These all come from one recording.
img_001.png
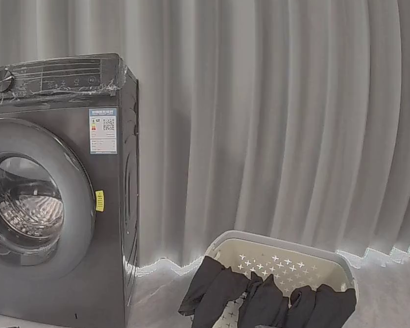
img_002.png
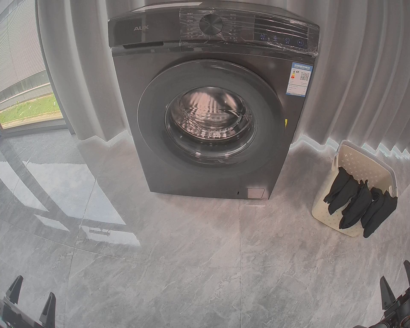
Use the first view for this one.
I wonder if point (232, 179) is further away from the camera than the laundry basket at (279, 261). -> yes
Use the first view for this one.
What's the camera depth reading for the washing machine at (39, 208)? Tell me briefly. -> About 0.660m.
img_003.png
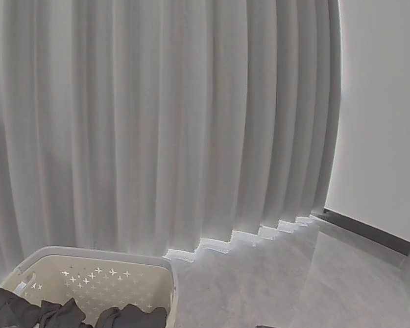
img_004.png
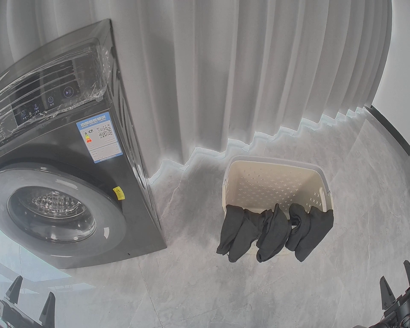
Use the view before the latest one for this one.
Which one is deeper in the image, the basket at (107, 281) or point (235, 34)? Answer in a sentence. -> Point (235, 34) is more distant.
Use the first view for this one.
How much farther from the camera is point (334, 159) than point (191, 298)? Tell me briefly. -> Roughly 0.704m.
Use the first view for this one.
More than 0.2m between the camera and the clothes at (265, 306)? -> yes
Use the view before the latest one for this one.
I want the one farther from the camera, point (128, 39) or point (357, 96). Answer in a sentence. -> Point (357, 96), it's more distant.
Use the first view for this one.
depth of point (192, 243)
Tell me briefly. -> Approximately 1.158m.
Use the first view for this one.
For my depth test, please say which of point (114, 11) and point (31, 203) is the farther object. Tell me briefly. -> point (114, 11)
